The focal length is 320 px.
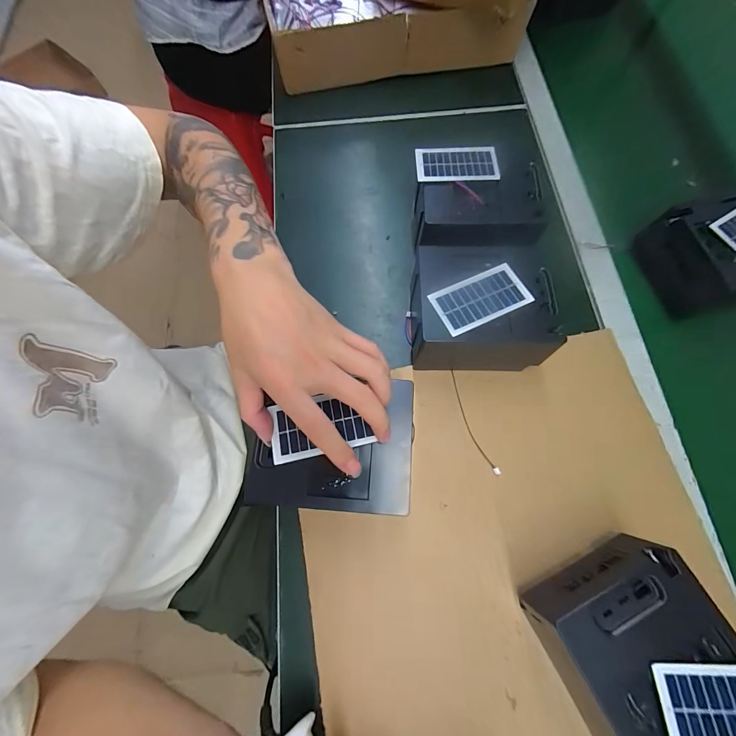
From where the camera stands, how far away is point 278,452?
276mm

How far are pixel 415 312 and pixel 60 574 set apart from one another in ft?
1.427

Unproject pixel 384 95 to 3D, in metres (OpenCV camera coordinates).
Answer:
(0.027, -0.430, 0.505)

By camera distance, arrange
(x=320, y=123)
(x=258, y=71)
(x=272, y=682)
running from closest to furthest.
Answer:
(x=272, y=682) → (x=320, y=123) → (x=258, y=71)

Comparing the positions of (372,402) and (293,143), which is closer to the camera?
(372,402)

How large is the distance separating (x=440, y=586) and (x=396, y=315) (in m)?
0.303

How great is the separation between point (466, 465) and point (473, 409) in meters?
0.062

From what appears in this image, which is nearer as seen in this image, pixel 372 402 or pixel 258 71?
pixel 372 402

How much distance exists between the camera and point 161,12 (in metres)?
0.707

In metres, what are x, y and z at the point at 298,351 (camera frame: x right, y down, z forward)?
(-0.050, -0.012, 0.232)

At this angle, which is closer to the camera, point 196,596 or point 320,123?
point 196,596

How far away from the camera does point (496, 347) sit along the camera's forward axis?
0.351 m

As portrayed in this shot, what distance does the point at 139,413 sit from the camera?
35.3 centimetres

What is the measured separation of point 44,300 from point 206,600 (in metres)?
0.432

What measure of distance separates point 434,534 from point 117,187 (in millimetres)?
451

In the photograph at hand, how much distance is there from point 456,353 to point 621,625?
259 millimetres

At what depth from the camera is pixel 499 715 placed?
10.96 inches

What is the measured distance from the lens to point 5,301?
0.231 meters

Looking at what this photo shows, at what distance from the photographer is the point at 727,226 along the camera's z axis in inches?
13.35

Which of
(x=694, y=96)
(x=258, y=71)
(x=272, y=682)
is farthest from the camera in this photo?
(x=258, y=71)

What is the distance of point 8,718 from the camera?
265 mm

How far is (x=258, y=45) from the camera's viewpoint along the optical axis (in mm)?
739

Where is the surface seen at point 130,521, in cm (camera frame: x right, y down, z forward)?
(-26.3, 17.0, 35.4)
